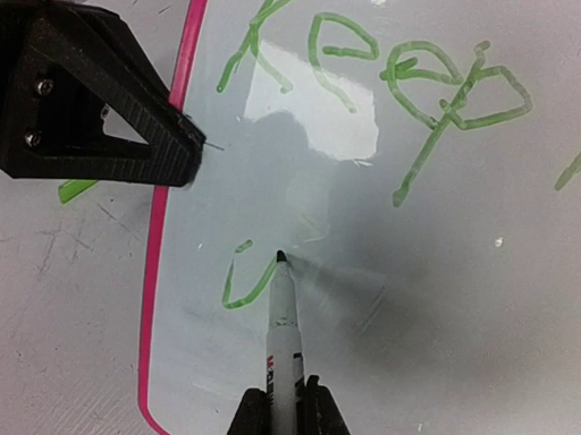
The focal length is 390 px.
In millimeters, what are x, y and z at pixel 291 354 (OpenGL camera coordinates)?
(0, -37, -101)

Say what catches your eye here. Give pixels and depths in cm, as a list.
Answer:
- white marker (284,332): 10.6 cm

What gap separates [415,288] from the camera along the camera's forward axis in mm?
127

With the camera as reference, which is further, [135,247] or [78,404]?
[135,247]

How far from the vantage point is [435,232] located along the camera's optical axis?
0.390 ft

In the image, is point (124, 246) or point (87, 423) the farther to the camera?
point (124, 246)

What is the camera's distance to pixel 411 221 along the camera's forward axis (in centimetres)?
12.0

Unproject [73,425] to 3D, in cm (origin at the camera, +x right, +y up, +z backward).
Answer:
(-15.1, -14.7, -21.8)

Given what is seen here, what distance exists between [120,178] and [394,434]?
0.516 ft

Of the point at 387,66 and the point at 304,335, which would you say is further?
the point at 304,335

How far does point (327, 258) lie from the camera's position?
13.2cm

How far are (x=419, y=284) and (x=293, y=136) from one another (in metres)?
0.07

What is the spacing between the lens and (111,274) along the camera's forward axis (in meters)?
0.28

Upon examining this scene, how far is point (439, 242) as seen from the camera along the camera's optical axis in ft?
0.39

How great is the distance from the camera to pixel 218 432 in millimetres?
185

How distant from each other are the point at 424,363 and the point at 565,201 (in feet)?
0.26

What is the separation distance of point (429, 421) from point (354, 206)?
0.10 metres

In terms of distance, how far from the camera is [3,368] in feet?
0.76
